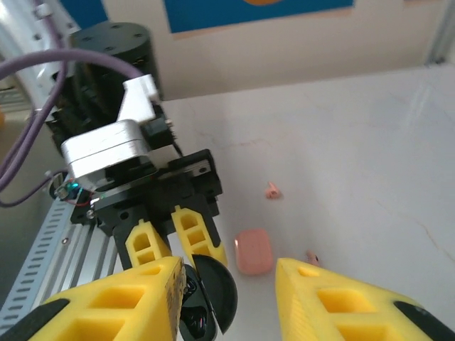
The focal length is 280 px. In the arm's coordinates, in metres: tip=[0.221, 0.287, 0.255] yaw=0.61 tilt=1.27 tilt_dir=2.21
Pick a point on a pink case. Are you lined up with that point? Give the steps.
Pink case: pixel (253, 249)
Going straight down, the gripper lands: below the picture
Offset right in the picture ≈ 0.012 m
Offset up in the picture ≈ 0.137 m
Picture right, in the arm's axes = (cos(yaw), sin(yaw)) = (cos(0.61), sin(0.61)) = (0.820, 0.573)
Picture up, in the arm's axes = (-sin(yaw), cos(yaw)) = (-0.573, 0.820)
Move = offset right × picture right + offset up × picture up = 0.012 × (0.820, 0.573) + 0.137 × (-0.573, 0.820) = (-0.069, 0.119) m
Target = tip + move = (0.221, 0.287) + (-0.069, 0.119) = (0.152, 0.406) m
Length of the move = √((-0.069)² + 0.119²) = 0.138 m
Lined up (within 0.02 m)? 0.138 ≥ 0.02, so no
